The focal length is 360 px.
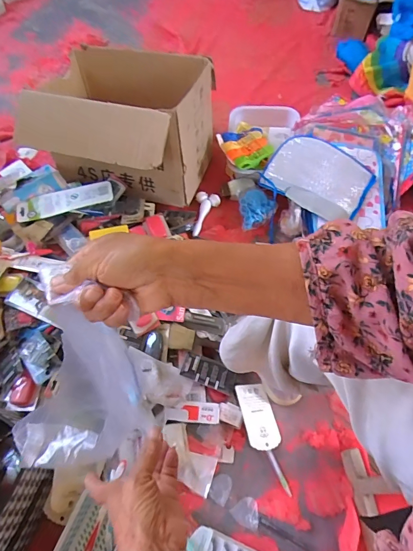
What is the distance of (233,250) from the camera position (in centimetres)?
28.3

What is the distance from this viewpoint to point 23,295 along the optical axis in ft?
2.59

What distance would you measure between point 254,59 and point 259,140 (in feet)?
1.77

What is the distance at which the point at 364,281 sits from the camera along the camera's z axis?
0.912ft

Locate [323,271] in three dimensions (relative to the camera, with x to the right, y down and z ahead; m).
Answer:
(0.091, -0.003, 0.279)

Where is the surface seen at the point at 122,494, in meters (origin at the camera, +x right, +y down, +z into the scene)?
(-0.073, 0.191, 0.311)

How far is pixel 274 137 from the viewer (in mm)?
1037

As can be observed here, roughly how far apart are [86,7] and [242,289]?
1829 millimetres

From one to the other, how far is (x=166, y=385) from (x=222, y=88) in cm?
100.5

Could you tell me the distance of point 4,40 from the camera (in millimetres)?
1411

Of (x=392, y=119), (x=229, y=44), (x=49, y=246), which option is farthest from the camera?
(x=229, y=44)

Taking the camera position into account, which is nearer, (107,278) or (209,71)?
(107,278)

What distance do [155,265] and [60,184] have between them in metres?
0.77

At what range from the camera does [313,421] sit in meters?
0.72

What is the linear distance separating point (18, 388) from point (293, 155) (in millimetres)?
843

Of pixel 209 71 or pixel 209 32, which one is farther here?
pixel 209 32

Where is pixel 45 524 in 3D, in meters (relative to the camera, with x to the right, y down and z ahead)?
(-0.290, 0.447, 0.641)

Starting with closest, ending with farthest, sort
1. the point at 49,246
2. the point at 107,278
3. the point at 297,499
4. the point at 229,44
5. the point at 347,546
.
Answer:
1. the point at 107,278
2. the point at 347,546
3. the point at 297,499
4. the point at 49,246
5. the point at 229,44

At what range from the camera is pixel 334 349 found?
31.5 centimetres

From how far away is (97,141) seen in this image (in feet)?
2.45

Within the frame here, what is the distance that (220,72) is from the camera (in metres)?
1.25

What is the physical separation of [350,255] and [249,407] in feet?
1.70

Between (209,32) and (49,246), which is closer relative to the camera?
(49,246)
